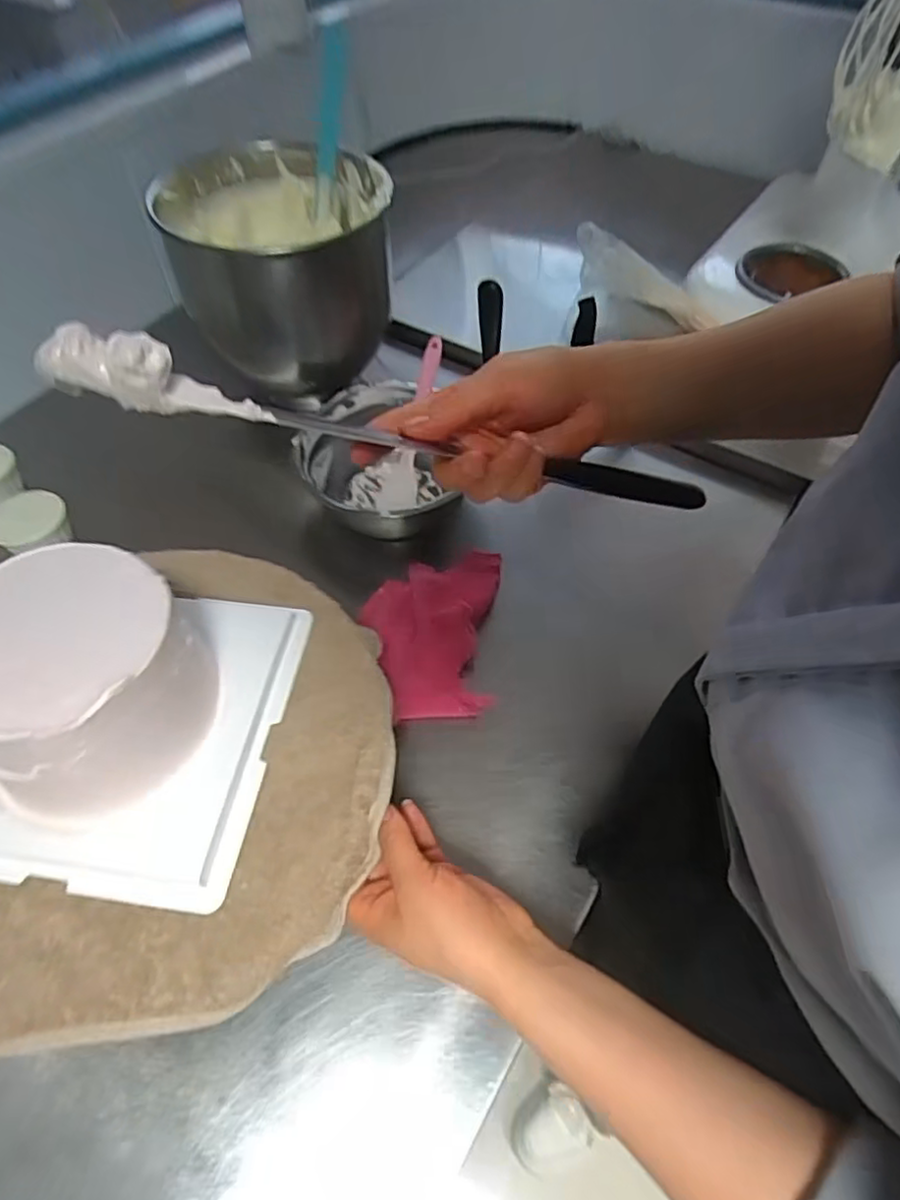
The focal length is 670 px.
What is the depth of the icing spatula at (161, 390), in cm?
31.1
